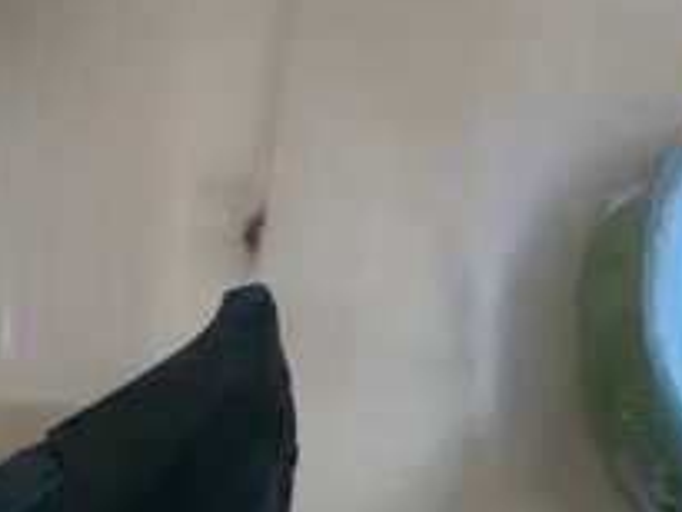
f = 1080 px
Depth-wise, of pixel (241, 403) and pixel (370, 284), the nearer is pixel (241, 403).
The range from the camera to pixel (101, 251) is 0.155 m.
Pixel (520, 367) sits 0.160 m from the camera.
